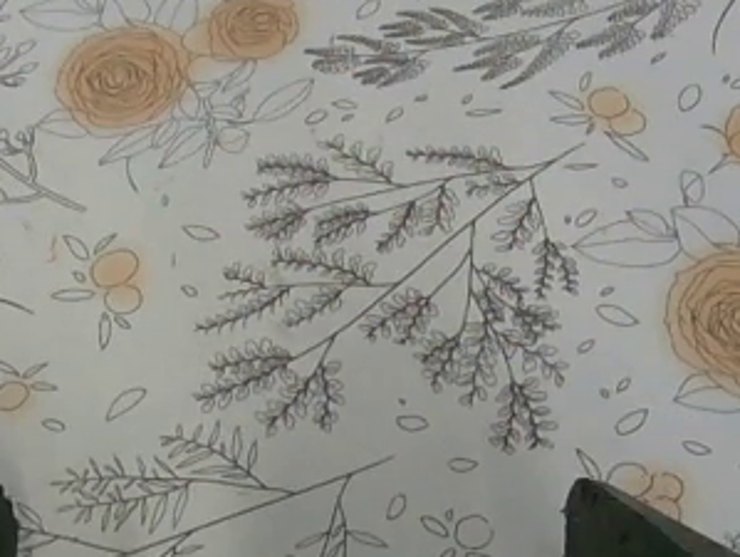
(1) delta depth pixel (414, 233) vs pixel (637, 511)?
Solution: 12.6 centimetres
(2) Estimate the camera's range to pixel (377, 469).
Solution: 22.0 centimetres
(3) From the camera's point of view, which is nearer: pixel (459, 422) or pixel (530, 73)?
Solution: pixel (459, 422)
